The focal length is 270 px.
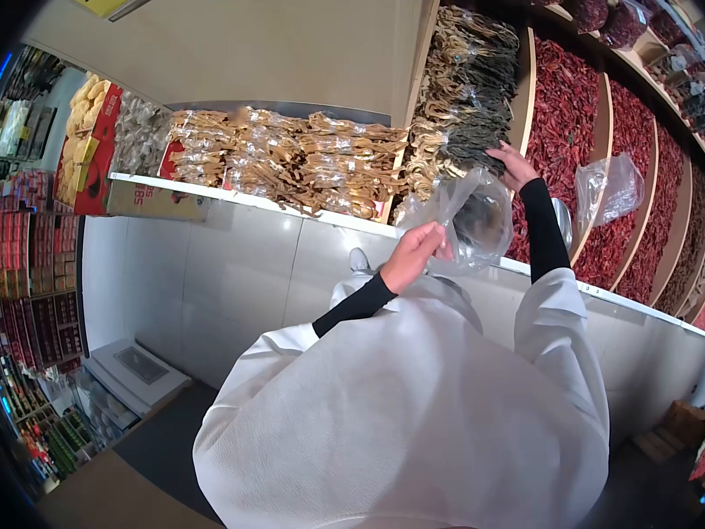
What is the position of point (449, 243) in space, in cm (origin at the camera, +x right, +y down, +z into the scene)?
(14.1, -3.1, 38.0)

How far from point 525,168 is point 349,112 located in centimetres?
36.7

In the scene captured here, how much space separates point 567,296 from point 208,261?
191.5 cm

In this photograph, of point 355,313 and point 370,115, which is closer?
point 355,313

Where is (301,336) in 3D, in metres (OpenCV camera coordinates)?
(-0.084, 0.117, 0.427)

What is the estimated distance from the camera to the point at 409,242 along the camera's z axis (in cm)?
37.3

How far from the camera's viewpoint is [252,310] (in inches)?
67.16

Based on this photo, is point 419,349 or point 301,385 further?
point 419,349

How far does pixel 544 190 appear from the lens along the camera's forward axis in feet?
1.272

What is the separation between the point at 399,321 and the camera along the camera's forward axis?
1.255ft

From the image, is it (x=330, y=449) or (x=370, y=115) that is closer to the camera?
(x=330, y=449)

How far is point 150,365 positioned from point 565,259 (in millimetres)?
2724

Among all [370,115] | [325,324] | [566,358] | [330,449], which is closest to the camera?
[330,449]

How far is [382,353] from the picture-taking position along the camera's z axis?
324mm

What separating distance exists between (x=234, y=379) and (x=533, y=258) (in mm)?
508

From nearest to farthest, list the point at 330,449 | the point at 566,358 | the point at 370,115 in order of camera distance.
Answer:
the point at 330,449 → the point at 566,358 → the point at 370,115

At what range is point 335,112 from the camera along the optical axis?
19.97 inches

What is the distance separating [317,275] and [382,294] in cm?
126.3

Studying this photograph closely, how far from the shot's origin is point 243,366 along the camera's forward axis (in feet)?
1.176

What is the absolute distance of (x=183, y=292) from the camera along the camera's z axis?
1.744 m

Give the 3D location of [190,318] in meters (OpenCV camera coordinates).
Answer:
(-1.240, 0.406, 1.784)

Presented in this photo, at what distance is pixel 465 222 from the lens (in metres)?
0.604

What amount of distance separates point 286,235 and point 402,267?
1286 mm
